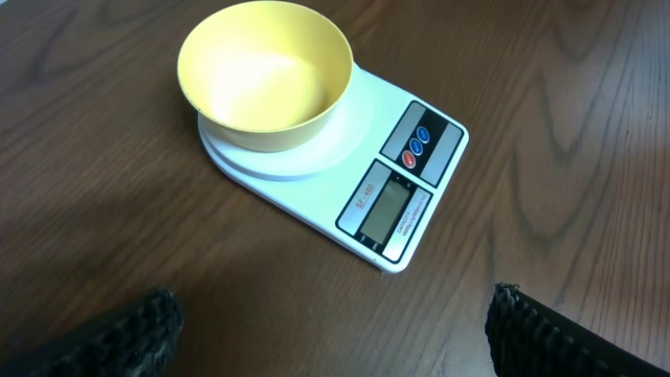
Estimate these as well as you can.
Distance from the end of the fingers to the pale-yellow bowl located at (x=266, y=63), please. Use metres. No need to be exact. -> approx. 0.24 m
How far apart sideways are the gripper tips and the display, and in what direction? Use metres. No need to be exact. -> right by 0.04 m
How far ahead of the fingertips is the display, measured along the gripper's pointing direction? Use metres. No need to be exact. -> approx. 0.16 m
Is the white scale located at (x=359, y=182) further left than the gripper is? -> no
How far away does the white scale sit from the point where this was shot? Use metres. No need to be exact. -> approx. 0.27 m
